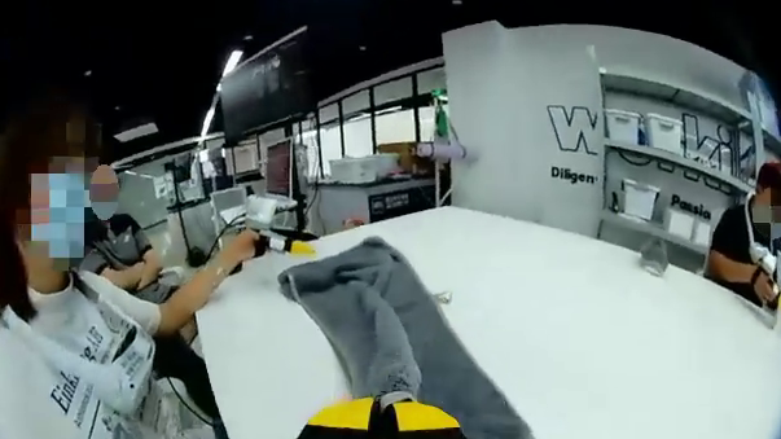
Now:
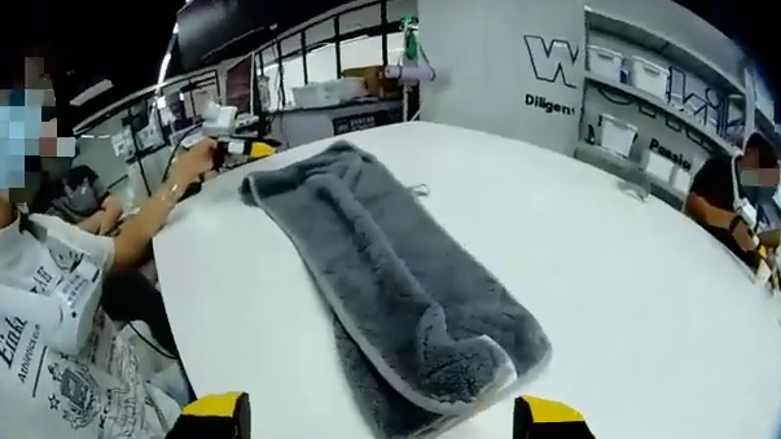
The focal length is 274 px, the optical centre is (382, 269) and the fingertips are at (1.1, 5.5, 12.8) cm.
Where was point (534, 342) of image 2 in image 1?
out of view
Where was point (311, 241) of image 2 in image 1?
[346, 345]
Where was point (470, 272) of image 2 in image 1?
[480, 387]
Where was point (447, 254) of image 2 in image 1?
[462, 369]
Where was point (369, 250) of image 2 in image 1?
[396, 361]
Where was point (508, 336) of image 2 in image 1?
out of view
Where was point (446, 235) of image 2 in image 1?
[463, 349]
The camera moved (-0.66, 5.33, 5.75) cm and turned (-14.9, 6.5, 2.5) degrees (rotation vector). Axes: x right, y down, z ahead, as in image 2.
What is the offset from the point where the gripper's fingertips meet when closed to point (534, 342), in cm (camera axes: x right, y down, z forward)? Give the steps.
Same point in image 1: out of view, so can't triangulate
Depth by eye ≈ 20.9 cm
Right of the camera ≈ 13.4 cm
Down from the camera ≈ 6.5 cm
From the fingertips = (right, down, depth) - fingertips = (13.4, 6.5, 20.9) - (1.1, 5.5, 12.8) = (12.3, 1.0, 8.1) cm
Between the fingers? no
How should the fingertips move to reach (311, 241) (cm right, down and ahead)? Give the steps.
Same point in image 1: (346, 345)
Lens distortion: too large to triangulate
Depth by eye ≈ 33.8 cm
Right of the camera ≈ -9.0 cm
Down from the camera ≈ -3.5 cm
From the fingertips = (right, down, depth) - fingertips = (-9.0, -3.5, 33.8) - (1.1, 5.5, 12.8) = (-10.1, -9.0, 21.0) cm
Between the fingers? no
